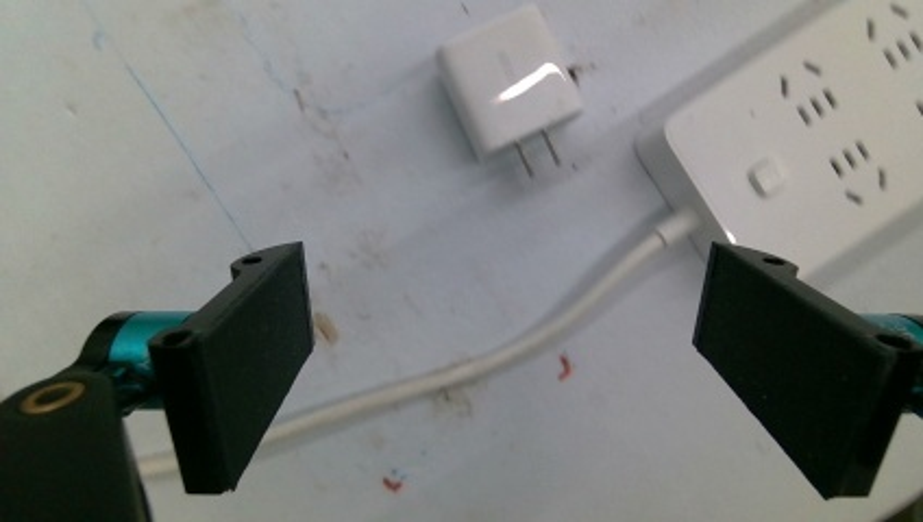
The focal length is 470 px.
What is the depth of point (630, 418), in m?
0.221
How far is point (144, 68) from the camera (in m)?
0.215
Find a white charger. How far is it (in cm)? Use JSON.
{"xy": [510, 85], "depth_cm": 19.0}
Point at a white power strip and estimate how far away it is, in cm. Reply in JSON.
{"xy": [782, 151], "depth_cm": 19.1}
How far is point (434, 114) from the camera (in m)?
0.217
